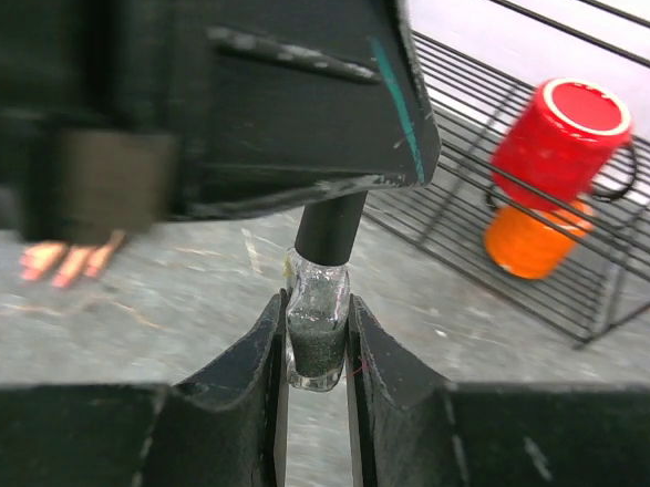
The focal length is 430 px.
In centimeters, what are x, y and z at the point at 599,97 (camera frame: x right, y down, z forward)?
(23.1, -12.3, 36.1)

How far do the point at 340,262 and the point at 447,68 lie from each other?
0.631 m

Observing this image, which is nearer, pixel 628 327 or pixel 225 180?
pixel 225 180

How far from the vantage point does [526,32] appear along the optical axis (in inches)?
22.48

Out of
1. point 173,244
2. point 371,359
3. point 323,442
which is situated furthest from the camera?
point 173,244

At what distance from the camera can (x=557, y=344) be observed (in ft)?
1.585

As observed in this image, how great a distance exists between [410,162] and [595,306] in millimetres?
520

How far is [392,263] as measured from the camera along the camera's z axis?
1.691ft

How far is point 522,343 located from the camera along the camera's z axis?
0.479 m

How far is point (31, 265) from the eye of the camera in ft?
1.462

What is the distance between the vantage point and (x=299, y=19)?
6.9 centimetres

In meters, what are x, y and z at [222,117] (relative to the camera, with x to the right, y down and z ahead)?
(-0.016, -0.019, 0.065)

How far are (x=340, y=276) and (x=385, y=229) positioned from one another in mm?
428

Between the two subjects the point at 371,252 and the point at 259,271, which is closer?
the point at 259,271

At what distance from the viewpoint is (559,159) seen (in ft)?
1.165

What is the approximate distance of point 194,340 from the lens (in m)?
0.438

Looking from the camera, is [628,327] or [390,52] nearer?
[390,52]

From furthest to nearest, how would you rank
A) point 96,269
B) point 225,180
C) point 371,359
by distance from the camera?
point 96,269, point 371,359, point 225,180

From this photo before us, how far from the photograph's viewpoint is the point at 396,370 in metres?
0.086

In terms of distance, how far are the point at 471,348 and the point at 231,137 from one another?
45.6 cm

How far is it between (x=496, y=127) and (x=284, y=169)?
67.3 centimetres

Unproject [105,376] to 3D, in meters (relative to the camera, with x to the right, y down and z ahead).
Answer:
(-0.209, 0.127, 0.409)

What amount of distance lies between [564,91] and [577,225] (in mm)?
142
